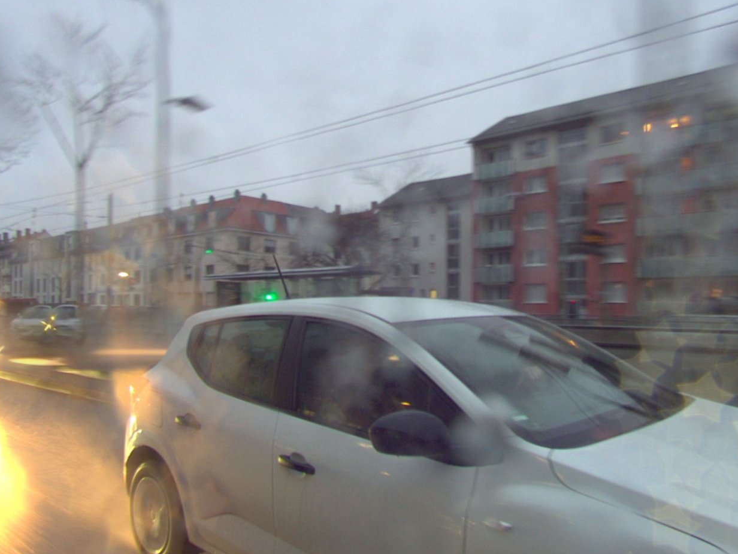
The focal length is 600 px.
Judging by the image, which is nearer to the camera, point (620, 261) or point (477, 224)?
point (620, 261)

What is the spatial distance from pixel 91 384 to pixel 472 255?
150 ft

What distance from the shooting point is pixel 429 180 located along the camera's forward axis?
21132 mm

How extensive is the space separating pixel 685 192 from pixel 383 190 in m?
25.5

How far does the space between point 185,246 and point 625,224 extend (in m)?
50.5

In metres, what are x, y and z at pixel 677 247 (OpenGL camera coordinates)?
(19.85, 1.85, -37.73)

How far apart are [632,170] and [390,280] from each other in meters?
27.3

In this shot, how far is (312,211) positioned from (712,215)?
175 ft

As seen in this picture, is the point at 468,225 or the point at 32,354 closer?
the point at 32,354

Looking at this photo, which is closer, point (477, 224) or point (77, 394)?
point (77, 394)

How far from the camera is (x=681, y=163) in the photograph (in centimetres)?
3789

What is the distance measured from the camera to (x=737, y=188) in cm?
3543

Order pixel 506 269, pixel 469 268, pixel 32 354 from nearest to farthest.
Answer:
pixel 32 354, pixel 506 269, pixel 469 268

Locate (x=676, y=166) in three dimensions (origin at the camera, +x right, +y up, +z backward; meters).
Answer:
(19.90, 6.93, -38.11)

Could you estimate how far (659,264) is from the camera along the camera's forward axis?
1464 inches

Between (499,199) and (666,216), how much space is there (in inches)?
478

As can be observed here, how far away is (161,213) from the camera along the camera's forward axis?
9959mm

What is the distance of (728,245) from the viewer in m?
35.8

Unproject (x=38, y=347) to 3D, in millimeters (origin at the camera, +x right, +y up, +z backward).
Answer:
(-7201, -1497, -13300)

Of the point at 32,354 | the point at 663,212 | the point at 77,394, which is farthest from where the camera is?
the point at 663,212

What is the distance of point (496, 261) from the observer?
154ft

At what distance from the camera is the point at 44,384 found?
1068 cm

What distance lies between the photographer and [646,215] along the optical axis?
3886 centimetres
